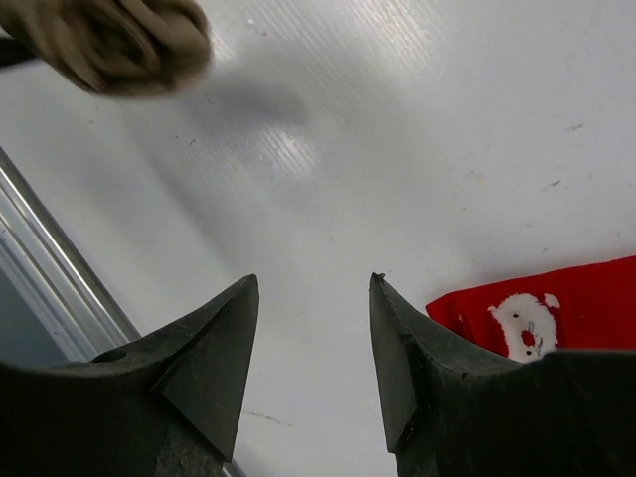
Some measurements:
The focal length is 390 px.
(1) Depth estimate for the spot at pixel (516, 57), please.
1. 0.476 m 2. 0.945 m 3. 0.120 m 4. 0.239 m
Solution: 4
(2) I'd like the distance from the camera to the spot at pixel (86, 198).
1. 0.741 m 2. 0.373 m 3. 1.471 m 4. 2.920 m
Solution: 2
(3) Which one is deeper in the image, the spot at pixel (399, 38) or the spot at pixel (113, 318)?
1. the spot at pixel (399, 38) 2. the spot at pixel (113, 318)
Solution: 2
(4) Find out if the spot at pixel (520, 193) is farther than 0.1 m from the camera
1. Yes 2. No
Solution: 1
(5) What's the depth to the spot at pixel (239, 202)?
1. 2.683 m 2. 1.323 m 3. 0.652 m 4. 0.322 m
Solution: 4
